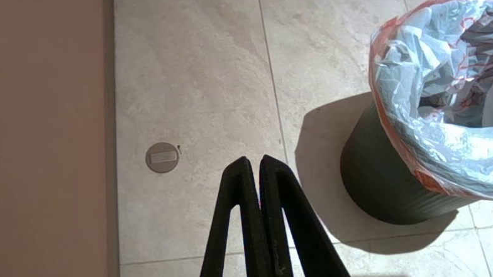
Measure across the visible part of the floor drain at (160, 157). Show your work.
True size ~ 5.7 cm
Edges: (146, 157), (178, 157)
Size in pixels = 178 - 146 = 32 px
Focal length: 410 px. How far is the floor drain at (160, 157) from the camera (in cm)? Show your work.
Distance = focal length * true size / size in pixels = 410 * 5.7 / 32 = 73.0 cm
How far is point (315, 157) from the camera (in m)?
0.739
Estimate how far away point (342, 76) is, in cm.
81.1
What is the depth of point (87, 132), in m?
0.575
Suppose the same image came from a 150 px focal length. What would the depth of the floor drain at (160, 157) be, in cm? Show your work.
Distance = focal length * true size / size in pixels = 150 * 5.7 / 32 = 26.7 cm
